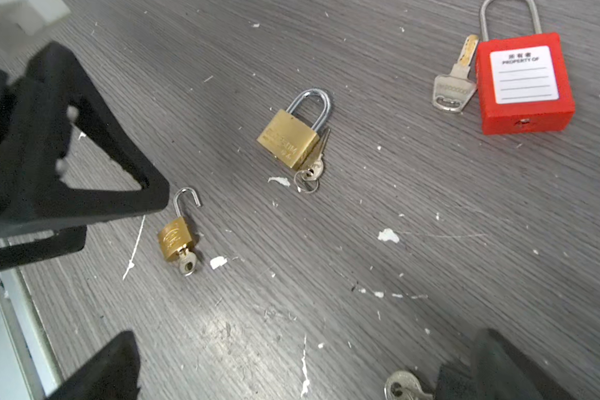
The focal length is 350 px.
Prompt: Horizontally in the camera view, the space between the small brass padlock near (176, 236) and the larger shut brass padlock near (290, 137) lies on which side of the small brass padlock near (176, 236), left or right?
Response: Right.

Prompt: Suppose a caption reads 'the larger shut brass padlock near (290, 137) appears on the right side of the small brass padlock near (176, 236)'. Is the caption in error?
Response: No.

